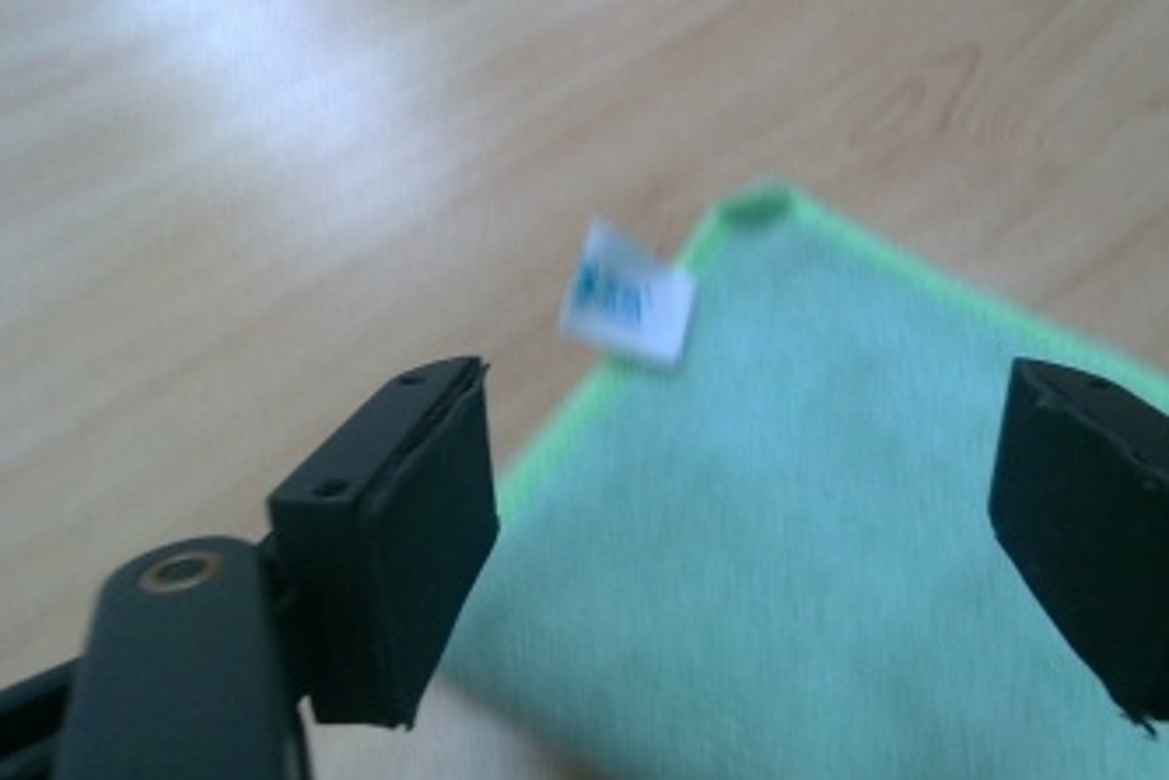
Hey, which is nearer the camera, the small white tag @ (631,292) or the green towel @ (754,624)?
green towel
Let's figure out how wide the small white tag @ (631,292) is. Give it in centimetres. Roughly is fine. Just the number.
3
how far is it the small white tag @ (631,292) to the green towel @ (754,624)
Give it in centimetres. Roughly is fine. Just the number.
8
